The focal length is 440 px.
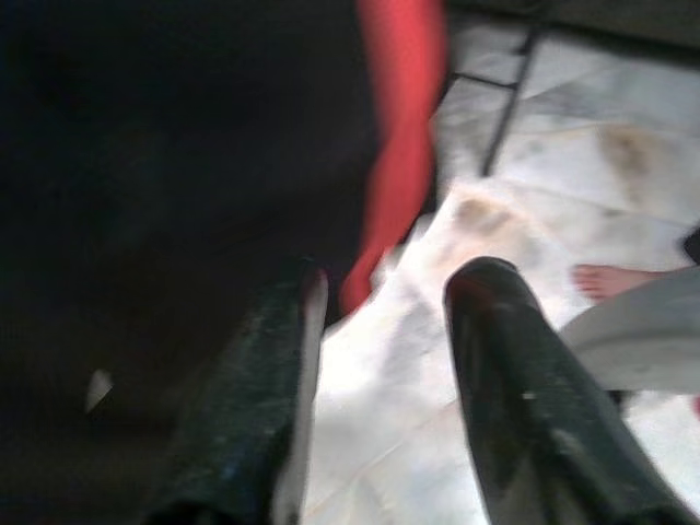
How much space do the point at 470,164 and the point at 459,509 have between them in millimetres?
670

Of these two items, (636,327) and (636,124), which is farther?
(636,124)

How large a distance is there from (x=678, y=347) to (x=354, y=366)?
0.555m

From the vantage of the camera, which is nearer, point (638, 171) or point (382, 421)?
point (382, 421)

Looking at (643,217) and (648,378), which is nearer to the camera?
(648,378)

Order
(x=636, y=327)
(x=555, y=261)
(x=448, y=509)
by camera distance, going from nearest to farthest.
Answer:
1. (x=636, y=327)
2. (x=448, y=509)
3. (x=555, y=261)

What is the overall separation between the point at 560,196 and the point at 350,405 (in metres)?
0.617

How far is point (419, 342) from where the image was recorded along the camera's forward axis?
2.597 ft

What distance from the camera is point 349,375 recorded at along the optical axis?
76.5cm

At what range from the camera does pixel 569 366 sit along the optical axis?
0.062 meters

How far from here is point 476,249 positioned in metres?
0.874

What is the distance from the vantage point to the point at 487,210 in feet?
2.986

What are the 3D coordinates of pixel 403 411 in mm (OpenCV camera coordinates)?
(88, 248, 738)

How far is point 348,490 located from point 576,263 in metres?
0.606

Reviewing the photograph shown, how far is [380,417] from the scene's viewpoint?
73.4 cm

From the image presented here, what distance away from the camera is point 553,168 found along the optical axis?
0.952 metres

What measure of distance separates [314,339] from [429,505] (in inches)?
28.17

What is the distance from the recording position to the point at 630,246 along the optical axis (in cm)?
88.2

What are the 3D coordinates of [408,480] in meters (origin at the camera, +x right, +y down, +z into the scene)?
(0.092, 0.344, 0.694)

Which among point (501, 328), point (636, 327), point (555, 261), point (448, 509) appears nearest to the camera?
point (501, 328)

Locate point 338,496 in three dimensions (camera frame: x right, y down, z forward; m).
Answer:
(-0.020, 0.363, 0.684)

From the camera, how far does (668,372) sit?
292mm

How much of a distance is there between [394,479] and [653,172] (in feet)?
2.788
